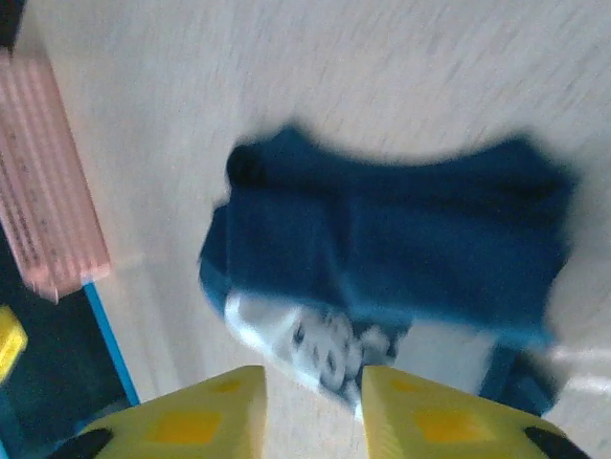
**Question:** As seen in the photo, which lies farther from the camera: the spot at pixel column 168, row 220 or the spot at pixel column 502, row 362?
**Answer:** The spot at pixel column 168, row 220.

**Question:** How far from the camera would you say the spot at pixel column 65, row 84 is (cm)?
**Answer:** 55.2 centimetres.

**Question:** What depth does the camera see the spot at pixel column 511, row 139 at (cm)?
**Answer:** 19.1 centimetres.

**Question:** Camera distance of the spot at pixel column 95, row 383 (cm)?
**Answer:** 81.2 centimetres.

